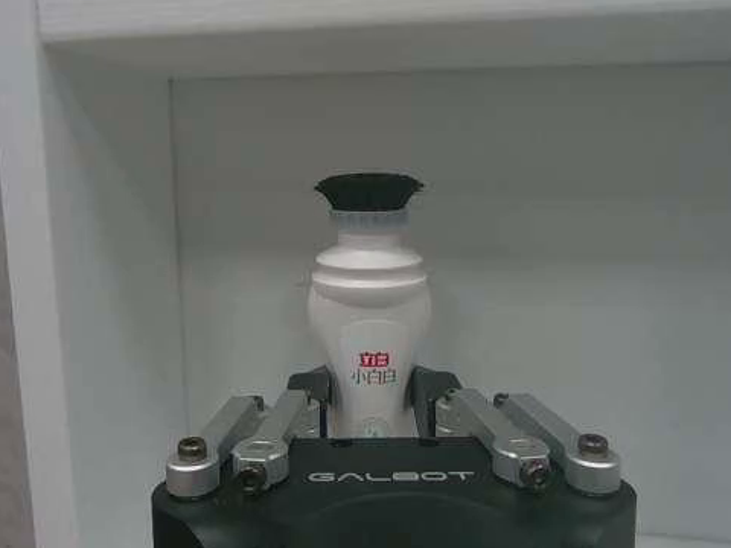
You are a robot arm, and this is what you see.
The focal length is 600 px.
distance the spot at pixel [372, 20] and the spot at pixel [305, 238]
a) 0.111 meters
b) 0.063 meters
a
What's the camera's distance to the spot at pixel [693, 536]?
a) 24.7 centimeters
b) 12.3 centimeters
a
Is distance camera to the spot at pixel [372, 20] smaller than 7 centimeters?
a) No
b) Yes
a
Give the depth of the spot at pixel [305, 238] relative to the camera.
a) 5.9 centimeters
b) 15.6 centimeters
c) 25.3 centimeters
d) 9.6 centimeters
c
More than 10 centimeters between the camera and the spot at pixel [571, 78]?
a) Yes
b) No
a
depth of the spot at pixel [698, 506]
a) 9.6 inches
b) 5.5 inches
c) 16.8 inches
a
